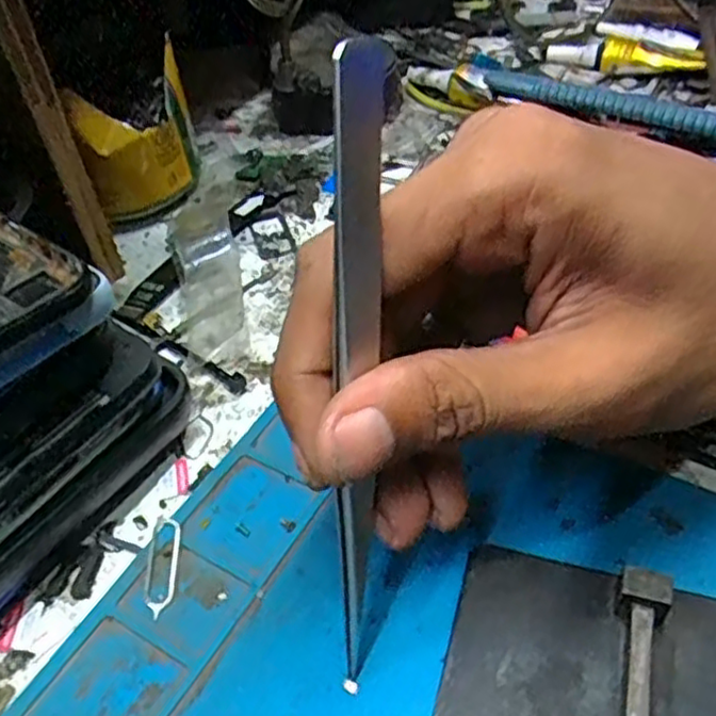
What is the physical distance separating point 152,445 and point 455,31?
324 millimetres

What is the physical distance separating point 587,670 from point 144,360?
0.13m

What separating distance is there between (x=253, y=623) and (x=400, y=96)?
269 millimetres

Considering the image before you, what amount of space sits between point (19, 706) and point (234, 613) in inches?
2.05

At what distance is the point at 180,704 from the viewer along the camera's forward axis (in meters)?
0.16

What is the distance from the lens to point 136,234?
29.7 cm

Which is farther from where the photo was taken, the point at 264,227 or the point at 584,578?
the point at 264,227

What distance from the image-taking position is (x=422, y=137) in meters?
0.34

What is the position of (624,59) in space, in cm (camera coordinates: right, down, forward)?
(13.1, -14.7, 35.6)

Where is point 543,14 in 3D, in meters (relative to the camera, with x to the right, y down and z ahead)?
(0.109, -0.201, 0.424)

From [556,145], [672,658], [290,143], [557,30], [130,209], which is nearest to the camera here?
[556,145]

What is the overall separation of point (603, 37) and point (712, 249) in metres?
0.28

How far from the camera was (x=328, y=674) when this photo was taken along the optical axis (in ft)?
0.54

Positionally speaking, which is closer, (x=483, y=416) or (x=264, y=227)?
(x=483, y=416)

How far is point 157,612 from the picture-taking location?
178 millimetres

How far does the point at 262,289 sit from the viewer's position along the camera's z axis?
0.877 feet

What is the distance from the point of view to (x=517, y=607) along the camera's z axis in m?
0.17

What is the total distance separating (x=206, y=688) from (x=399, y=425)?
8.5 centimetres

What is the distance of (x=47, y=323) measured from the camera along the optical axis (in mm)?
149

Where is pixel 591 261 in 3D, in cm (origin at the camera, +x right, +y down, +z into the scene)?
(4.3, -1.8, 13.4)

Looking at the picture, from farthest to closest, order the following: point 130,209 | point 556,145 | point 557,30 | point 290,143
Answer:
point 557,30, point 290,143, point 130,209, point 556,145

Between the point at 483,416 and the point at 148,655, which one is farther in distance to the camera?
the point at 148,655

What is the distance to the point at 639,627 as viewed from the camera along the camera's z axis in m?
0.16
